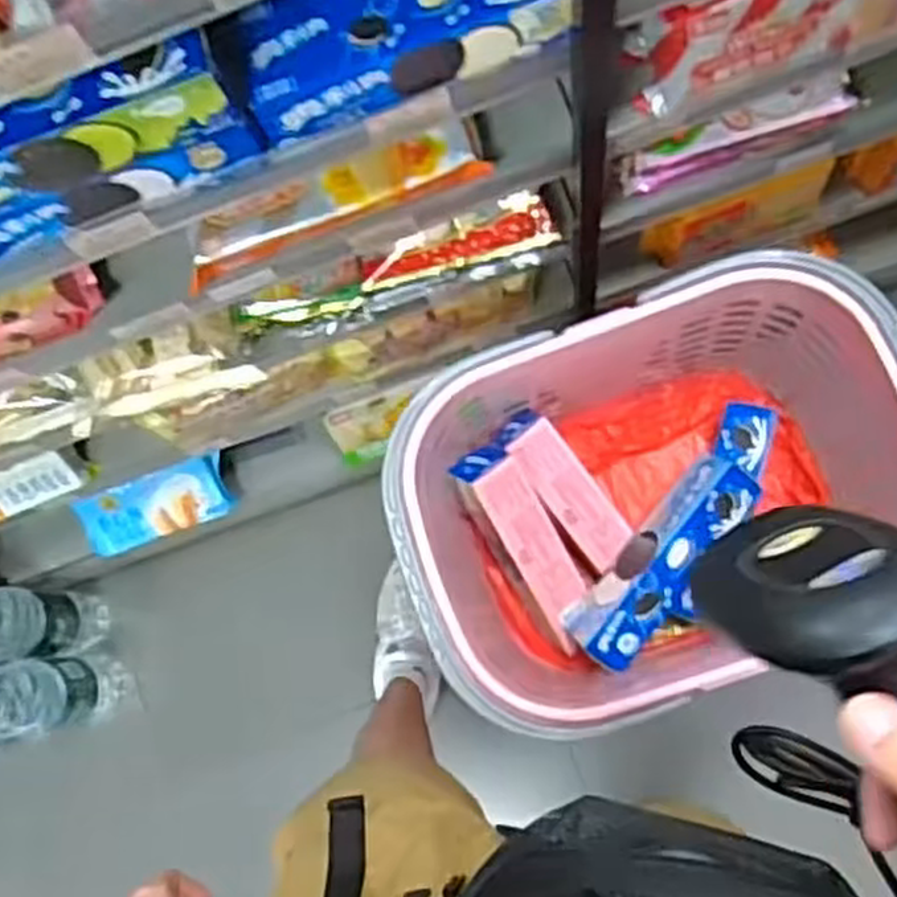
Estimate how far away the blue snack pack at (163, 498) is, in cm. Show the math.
Opposite edges: (84, 535), (227, 483)
Real span ≈ 20.8 cm
Span in the image = √((227 − 84)² + (535 − 483)²) = 152 px
Focal length ≈ 990 px
Depth = focal length × real span ÷ span in the image = 990 × 20.8 ÷ 152 = 135.5 cm
